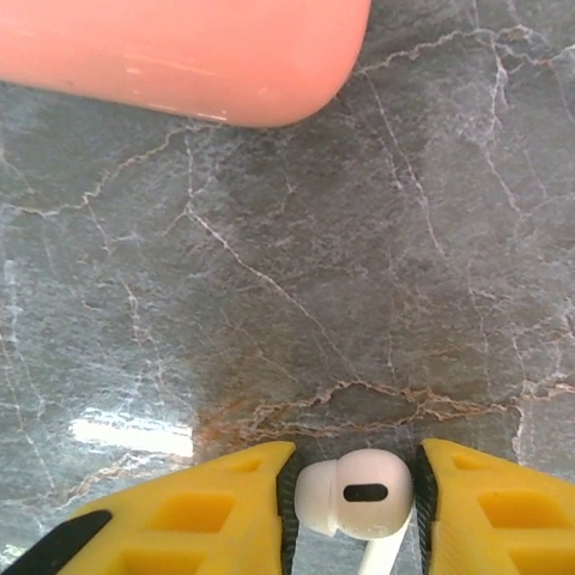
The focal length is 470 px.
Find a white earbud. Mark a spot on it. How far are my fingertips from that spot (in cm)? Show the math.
Where the fingertips would meet: at (357, 459), depth ≈ 9.3 cm
White earbud: at (353, 491), depth ≈ 8.2 cm
Ahead = object depth - fingertip depth = 8.2 - 9.3 = -1.1 cm
Right of the fingertips ≈ -0.1 cm
Down from the fingertips ≈ 0.2 cm
Distance = √(ahead² + right² + down²) = √((-1.1)² + (-0.1)² + 0.2²) = 1.1 cm
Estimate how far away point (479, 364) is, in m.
0.088
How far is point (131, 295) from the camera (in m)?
0.081
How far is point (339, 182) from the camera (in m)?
0.078
